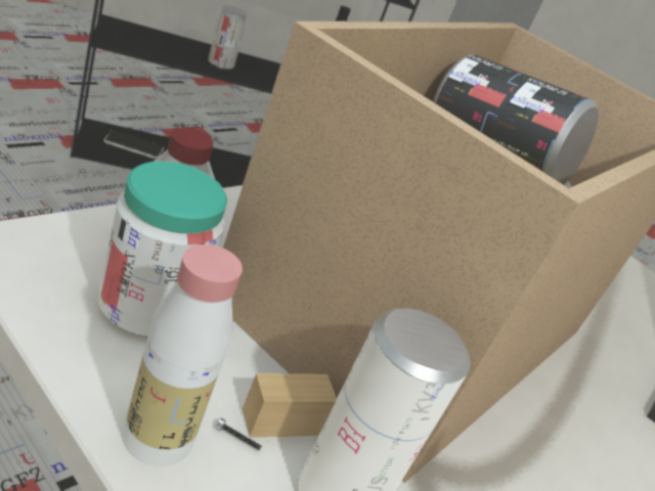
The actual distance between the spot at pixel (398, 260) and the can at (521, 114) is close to eighteen centimetres.
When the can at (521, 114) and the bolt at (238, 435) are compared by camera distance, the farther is the can.
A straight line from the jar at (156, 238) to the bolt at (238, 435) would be thirteen centimetres long.
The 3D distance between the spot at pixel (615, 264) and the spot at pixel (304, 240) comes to twenty-eight centimetres.
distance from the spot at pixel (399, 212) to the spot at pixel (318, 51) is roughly eleven centimetres
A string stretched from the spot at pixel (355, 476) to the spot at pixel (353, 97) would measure twenty-one centimetres.
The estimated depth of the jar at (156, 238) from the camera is forty-four centimetres.
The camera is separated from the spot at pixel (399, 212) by forty-one centimetres.
